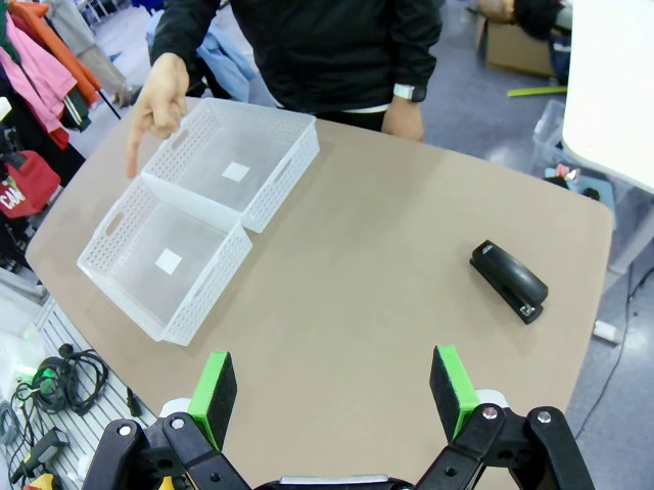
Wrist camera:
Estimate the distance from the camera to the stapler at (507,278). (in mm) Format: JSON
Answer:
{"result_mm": 416}
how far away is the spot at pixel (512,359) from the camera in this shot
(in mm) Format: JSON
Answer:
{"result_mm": 412}
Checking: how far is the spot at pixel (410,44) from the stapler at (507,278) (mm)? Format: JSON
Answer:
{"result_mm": 416}
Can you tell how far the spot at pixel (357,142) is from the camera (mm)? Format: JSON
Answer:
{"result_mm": 639}
